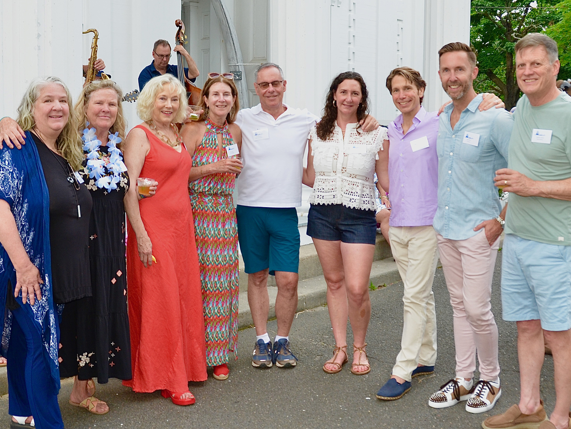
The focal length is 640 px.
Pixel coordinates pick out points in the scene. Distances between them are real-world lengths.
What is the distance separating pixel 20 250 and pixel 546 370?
3.66 metres

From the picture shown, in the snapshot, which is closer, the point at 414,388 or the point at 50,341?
the point at 50,341

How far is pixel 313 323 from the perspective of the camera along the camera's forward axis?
5.78 m

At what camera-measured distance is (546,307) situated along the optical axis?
3.31 meters

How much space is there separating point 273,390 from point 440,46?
7.85m

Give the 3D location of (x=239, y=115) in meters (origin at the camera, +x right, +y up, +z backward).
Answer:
(-0.34, 0.73, -4.73)

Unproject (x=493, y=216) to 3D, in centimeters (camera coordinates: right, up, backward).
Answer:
(123, -1, -376)

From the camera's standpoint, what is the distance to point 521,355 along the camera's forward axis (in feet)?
11.7

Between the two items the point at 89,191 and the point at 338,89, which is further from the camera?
the point at 338,89

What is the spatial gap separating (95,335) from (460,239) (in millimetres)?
2202

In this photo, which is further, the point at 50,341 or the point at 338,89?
the point at 338,89

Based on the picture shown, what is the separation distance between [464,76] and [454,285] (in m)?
1.27

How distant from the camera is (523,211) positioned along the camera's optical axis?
340 cm

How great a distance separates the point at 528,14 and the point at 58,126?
29.2m

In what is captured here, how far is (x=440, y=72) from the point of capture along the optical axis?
3.84m

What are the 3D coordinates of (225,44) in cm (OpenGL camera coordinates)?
(-83, 234, -879)

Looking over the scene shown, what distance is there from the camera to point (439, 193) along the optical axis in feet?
12.8

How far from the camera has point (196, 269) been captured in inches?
169

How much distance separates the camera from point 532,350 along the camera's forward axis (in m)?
3.51

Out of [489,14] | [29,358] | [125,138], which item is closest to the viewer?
[29,358]

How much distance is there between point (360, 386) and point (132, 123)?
4535mm

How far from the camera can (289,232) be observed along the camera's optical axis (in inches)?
183

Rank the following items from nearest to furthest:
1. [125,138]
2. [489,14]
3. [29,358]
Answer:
1. [29,358]
2. [125,138]
3. [489,14]
